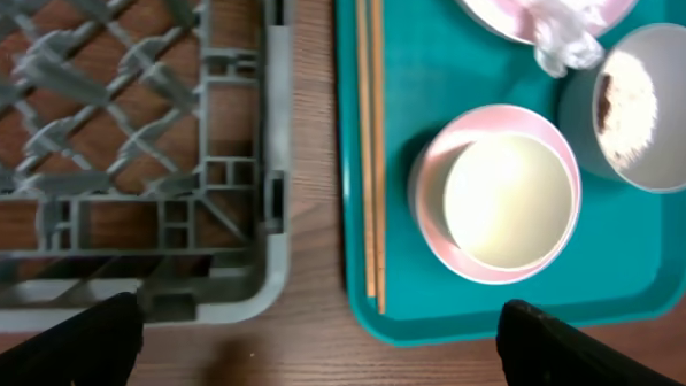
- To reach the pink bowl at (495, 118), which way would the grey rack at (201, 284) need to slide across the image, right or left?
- right
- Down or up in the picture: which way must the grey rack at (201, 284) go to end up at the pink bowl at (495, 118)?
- up
